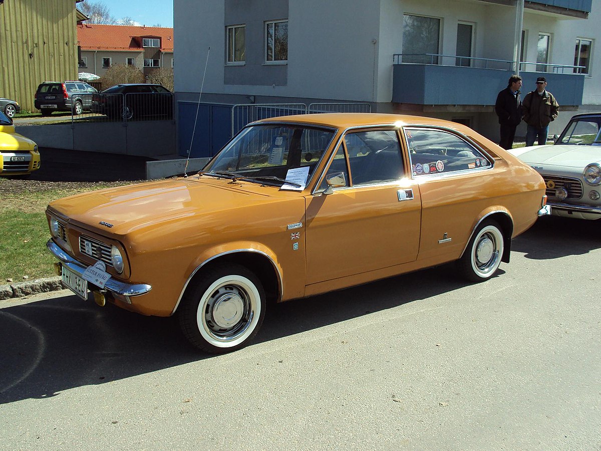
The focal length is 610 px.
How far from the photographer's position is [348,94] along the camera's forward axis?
16.9m

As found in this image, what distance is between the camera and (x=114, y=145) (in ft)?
69.1

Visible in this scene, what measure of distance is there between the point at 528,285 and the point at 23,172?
391 inches

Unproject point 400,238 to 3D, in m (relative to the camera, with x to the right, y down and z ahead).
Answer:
(0.87, 0.11, 5.30)

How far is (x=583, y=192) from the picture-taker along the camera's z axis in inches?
313

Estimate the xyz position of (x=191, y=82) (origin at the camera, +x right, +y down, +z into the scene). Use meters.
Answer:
(-4.14, -5.39, 22.97)

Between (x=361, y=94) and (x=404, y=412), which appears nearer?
(x=404, y=412)

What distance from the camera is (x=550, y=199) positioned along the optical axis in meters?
8.22

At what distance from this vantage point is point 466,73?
1616 cm

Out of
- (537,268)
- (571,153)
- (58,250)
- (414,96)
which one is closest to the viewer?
(58,250)

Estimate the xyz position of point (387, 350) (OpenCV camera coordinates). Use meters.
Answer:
(0.67, 0.95, 4.62)

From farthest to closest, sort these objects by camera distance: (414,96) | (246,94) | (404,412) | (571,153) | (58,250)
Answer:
(246,94) > (414,96) > (571,153) > (58,250) > (404,412)

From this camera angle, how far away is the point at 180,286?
13.6 feet

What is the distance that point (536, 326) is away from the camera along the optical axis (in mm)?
5113

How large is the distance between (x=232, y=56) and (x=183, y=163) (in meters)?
9.48

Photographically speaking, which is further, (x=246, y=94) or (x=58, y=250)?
(x=246, y=94)

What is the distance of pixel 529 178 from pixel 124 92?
23.4 metres

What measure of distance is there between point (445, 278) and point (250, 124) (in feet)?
8.56

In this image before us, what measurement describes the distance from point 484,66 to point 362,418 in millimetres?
17132

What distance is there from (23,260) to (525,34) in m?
18.4

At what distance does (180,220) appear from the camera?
414 centimetres

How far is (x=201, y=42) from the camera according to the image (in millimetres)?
22297

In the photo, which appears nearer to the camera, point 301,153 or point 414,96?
point 301,153
